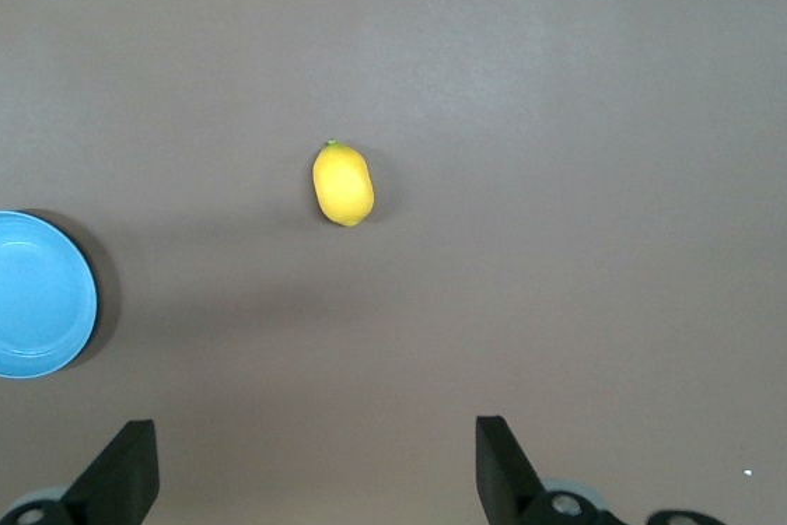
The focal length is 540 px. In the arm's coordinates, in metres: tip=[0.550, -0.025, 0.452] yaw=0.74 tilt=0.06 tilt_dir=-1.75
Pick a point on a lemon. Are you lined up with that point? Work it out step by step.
Lemon: pixel (345, 193)
Spot straight below the gripper: (357, 224)
Gap right in the picture: about -0.012 m
Gap up in the picture: about 0.034 m
Picture right, in the arm's axes = (cos(yaw), sin(yaw)) = (cos(0.74), sin(0.74)) = (0.738, 0.674)
Picture up, in the arm's axes = (-sin(yaw), cos(yaw)) = (-0.674, 0.738)
Move = gap right * picture right + gap up * picture up = -0.012 * (0.738, 0.674) + 0.034 * (-0.674, 0.738) = (-0.032, 0.017) m
Goal = tip + move = (0.550, -0.025) + (-0.032, 0.017) = (0.518, -0.008) m
Length of the move = sqrt((-0.032)^2 + 0.017^2) = 0.036 m
Lined up (within 0.02 m)? 0.036 >= 0.02, so no
